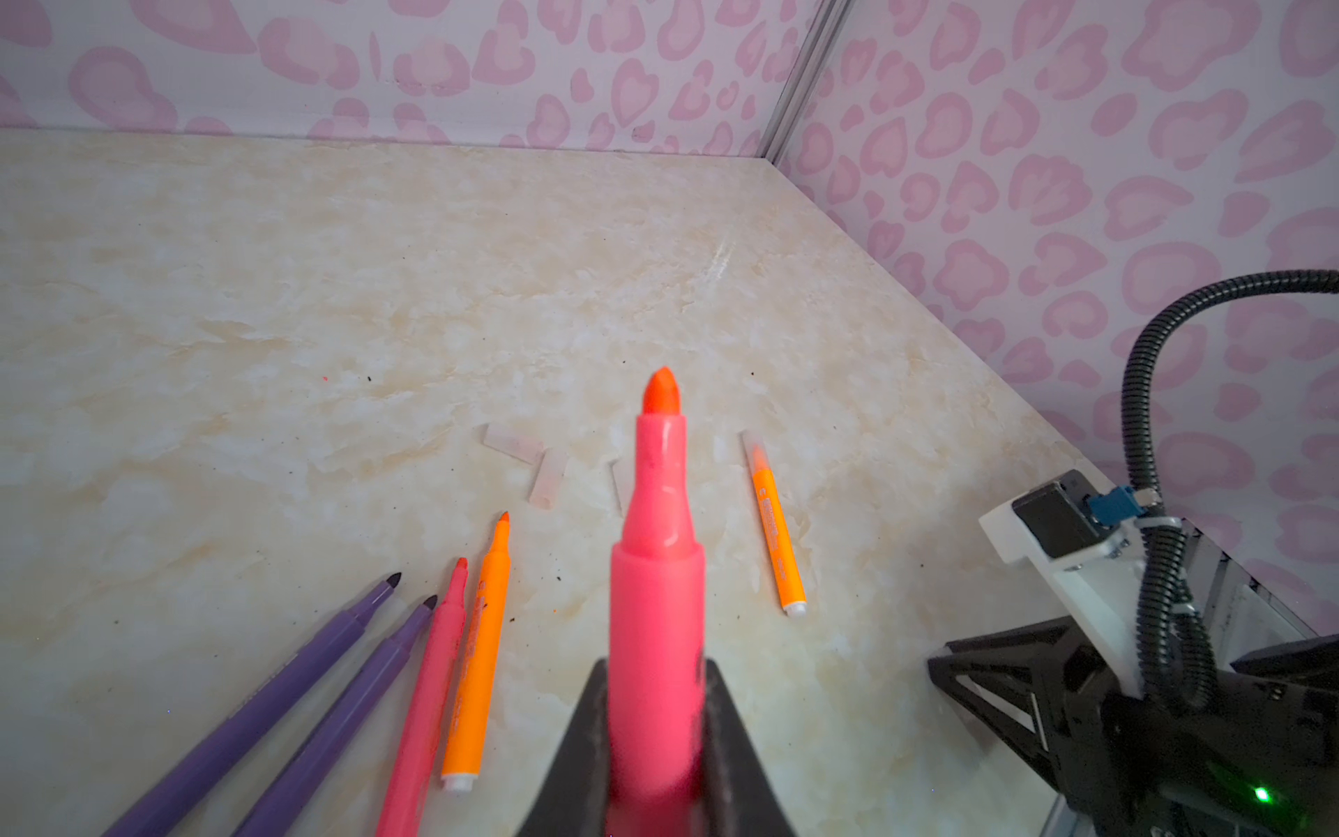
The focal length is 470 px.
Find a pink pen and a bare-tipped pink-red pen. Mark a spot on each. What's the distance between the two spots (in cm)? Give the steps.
Pink pen: pixel (657, 568), depth ≈ 6.7 cm
Bare-tipped pink-red pen: pixel (402, 809), depth ≈ 18.5 cm
Difference across the image ≈ 15.9 cm
Depth difference = 18.5 − 6.7 = 11.8 cm
Straight-line distance = √(difference across the image² + depth difference²) = √(15.9² + 11.8²) = 19.8 cm
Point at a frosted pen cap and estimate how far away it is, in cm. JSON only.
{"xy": [755, 451], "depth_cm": 36.9}
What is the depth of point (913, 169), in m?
0.67
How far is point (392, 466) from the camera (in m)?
0.28
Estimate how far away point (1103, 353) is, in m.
0.55
